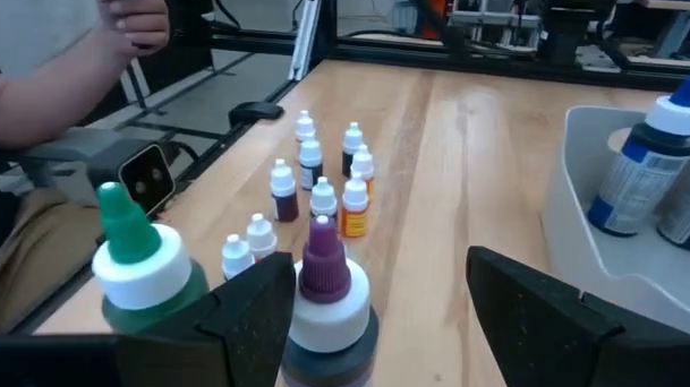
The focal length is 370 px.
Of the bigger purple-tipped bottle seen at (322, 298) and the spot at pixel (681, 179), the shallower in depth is the bigger purple-tipped bottle seen at (322, 298).
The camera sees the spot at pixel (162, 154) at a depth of 11.0 inches.
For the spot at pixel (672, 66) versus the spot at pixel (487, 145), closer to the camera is the spot at pixel (487, 145).
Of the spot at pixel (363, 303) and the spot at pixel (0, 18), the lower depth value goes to the spot at pixel (363, 303).
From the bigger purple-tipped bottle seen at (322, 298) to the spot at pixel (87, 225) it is 25.3 inches.
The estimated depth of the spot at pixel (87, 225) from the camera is 23.5 inches.
